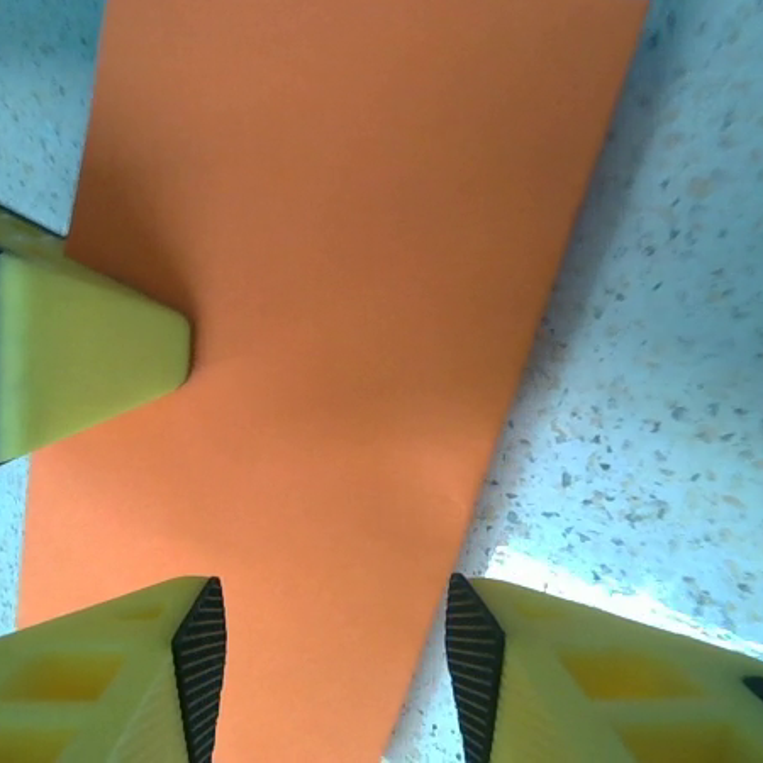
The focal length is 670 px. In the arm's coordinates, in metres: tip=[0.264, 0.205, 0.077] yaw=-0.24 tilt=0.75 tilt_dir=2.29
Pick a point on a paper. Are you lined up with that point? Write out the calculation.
Paper: at (341, 255)
Where the gripper would land if lowered straight down: (527, 499)
Error right in the image ≈ -0.021 m
Error up in the image ≈ 0.052 m
Image right, in the arm's axes = (cos(yaw), sin(yaw)) = (cos(-0.24), sin(-0.24)) = (0.971, -0.238)
Image up, in the arm's axes = (-sin(yaw), cos(yaw)) = (0.238, 0.971)
Move = error right × image right + error up × image up = -0.021 × (0.971, -0.238) + 0.052 × (0.238, 0.971) = (-0.008, 0.055) m
Goal = tip + move = (0.264, 0.205) + (-0.008, 0.055) = (0.256, 0.260) m
Distance to move = √((-0.008)² + 0.055²) = 0.056 m
Lined up (within 0.02 m)? 0.056 ≥ 0.02, so no
